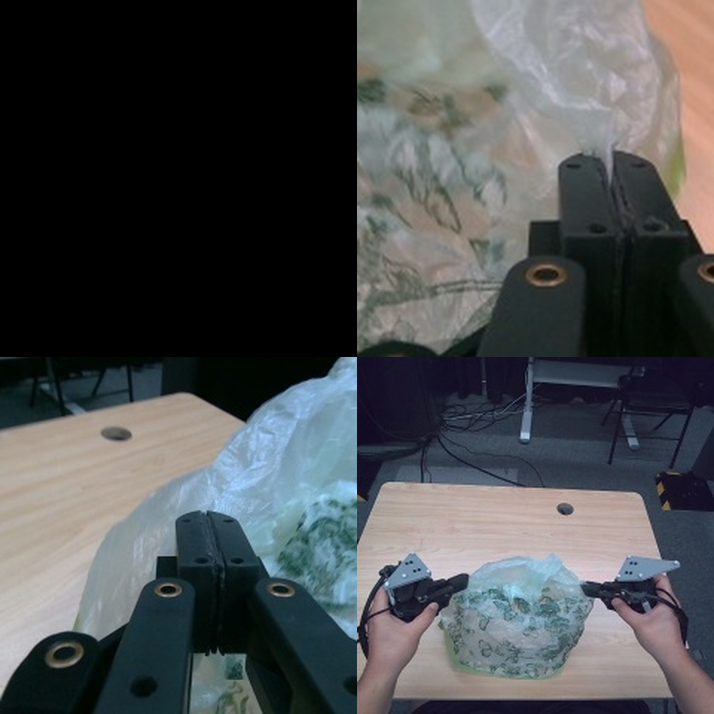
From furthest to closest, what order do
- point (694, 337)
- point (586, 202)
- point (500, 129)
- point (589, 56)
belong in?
point (500, 129)
point (589, 56)
point (586, 202)
point (694, 337)

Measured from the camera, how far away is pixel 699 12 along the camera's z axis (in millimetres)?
415

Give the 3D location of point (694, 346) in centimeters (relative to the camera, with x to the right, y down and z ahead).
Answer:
(2.3, 2.4, 7.1)

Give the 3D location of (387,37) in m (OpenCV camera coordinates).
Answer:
(-0.053, -0.051, 0.179)

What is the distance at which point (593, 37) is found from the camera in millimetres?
144

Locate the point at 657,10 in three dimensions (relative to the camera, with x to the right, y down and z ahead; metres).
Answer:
(0.106, -0.146, 0.419)

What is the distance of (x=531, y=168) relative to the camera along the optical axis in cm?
15.4

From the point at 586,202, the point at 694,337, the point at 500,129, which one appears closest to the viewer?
the point at 694,337

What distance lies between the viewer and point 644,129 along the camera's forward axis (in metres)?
0.135

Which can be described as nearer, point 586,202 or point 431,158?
point 586,202

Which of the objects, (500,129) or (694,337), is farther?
(500,129)

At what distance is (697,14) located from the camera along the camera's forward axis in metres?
0.414

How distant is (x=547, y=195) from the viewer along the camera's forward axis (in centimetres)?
14.7

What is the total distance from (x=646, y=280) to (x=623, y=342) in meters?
0.011

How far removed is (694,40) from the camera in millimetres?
393

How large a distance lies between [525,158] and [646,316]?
0.273 ft

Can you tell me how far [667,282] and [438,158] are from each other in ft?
0.357

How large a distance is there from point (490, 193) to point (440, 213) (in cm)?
2.0

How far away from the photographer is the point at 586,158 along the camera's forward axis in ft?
0.392

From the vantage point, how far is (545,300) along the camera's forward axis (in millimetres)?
65

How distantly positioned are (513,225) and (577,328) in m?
0.097

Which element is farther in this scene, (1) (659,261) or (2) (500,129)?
(2) (500,129)
